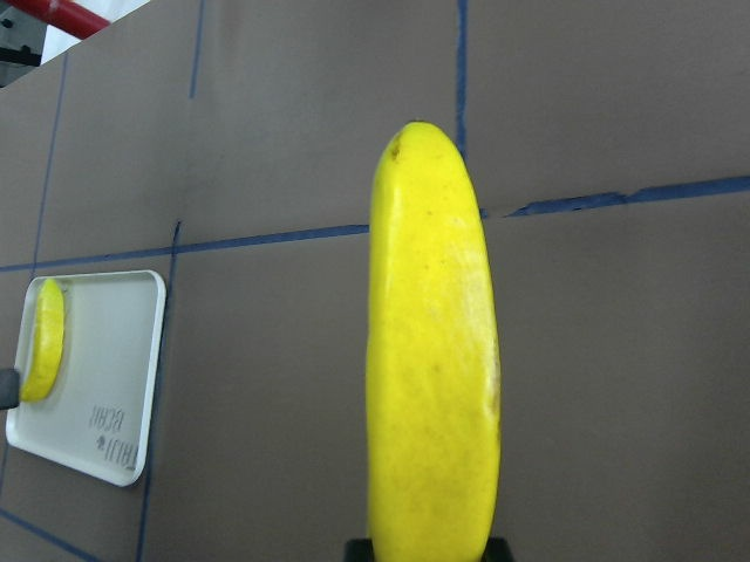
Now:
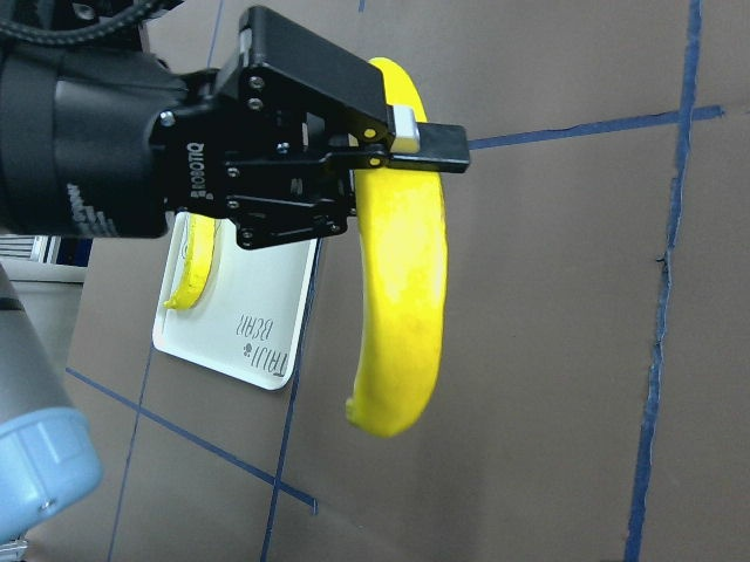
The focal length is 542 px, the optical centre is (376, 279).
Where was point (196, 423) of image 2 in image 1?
[54, 523]
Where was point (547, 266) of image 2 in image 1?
[361, 353]
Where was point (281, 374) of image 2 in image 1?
[134, 467]
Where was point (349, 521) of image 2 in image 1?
out of view
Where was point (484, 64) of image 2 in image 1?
[300, 157]
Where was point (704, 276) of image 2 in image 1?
hidden
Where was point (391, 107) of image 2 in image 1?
moved
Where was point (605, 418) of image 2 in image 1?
hidden
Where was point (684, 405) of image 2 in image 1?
hidden
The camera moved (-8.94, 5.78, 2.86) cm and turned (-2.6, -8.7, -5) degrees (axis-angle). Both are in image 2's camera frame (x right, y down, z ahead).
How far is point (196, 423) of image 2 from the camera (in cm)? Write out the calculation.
Match in image 1: (54, 523)
Lens distortion: small
Corrected for the turn = (54, 523) rotated by (2.6, 8.7, 5) degrees = (144, 454)
Shift in x = 144 - 196 = -52 px
Pixels from centre = 144 - 376 = -232 px
Depth = (focal length * move right - pixels from centre * move ahead) / shift = (542 * (-8.94) - (-232) * 2.86) / (-52) = (-4845.48 - (-663.52)) / (-52) = -4181.96 / (-52) = 80.4 cm
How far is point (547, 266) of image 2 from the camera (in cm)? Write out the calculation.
Match in image 1: (361, 353)
Lens distortion: small
Corrected for the turn = (361, 353) rotated by (2.6, 8.7, 5) degrees = (438, 330)
Shift in x = 438 - 547 = -109 px
Pixels from centre = 438 - 376 = 62 px
Depth = (focal length * move right - pixels from centre * move ahead) / shift = (542 * (-8.94) - 62 * 2.86) / (-109) = (-4845.48 - 177.32) / (-109) = -5022.8 / (-109) = 46.1 cm
